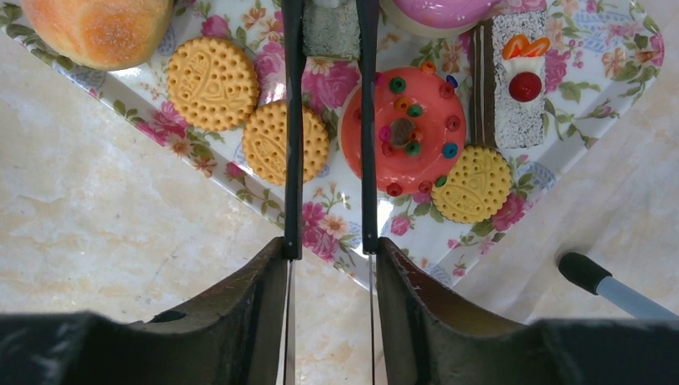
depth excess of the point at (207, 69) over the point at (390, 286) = 0.086 m
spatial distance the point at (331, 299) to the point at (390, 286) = 0.156 m
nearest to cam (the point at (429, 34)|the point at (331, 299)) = The point at (429, 34)
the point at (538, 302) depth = 0.255 m
